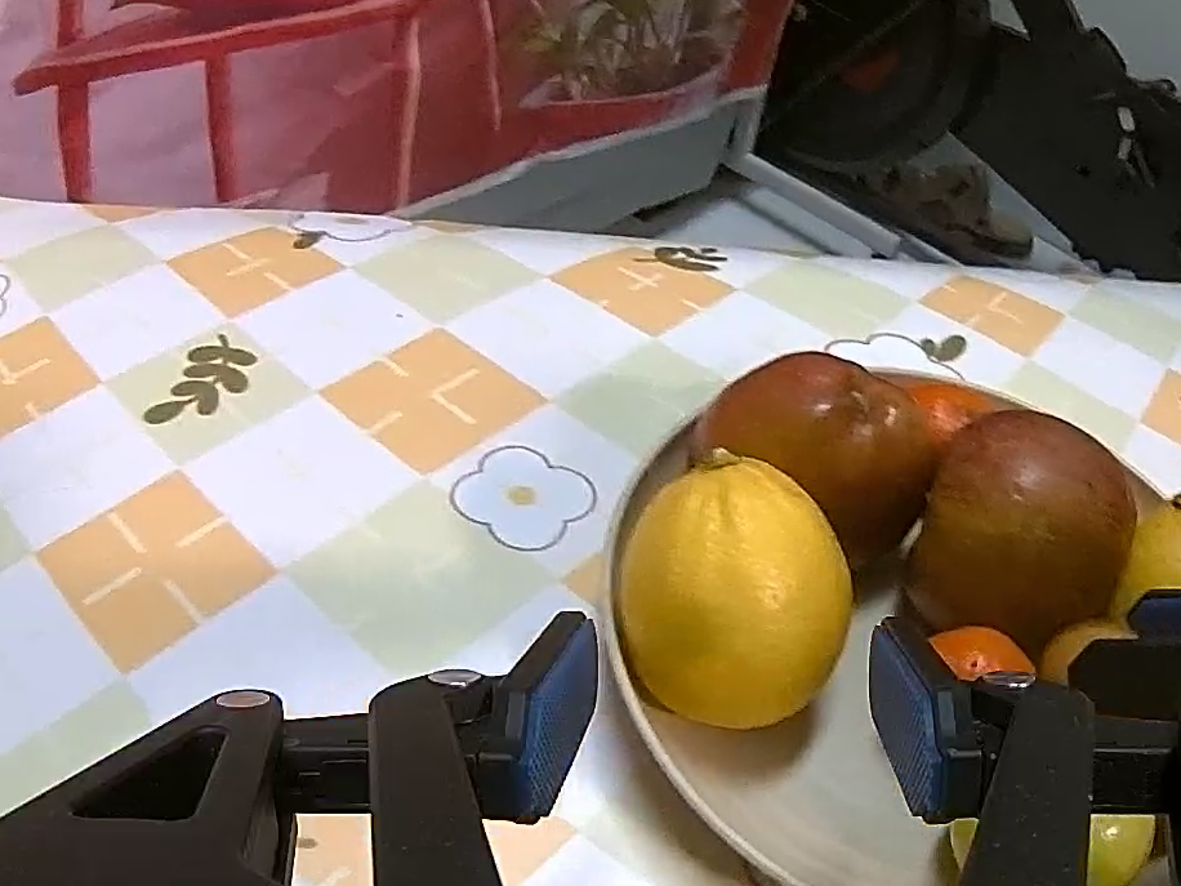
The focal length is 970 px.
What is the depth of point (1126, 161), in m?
1.134
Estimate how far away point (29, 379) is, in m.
0.279
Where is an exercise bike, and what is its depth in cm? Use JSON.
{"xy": [894, 57], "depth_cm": 127.4}
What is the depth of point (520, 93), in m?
0.951
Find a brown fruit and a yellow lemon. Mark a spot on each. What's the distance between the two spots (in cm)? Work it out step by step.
Brown fruit: at (845, 430), depth ≈ 25.3 cm
Yellow lemon: at (736, 593), depth ≈ 20.9 cm
Difference across the image ≈ 4.5 cm
Depth difference = 25.3 - 20.9 = 4.4 cm
Straight-line distance = √(difference across the image² + depth difference²) = √(4.5² + 4.4²) = 6.3 cm
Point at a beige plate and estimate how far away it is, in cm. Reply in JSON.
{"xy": [801, 797], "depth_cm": 22.8}
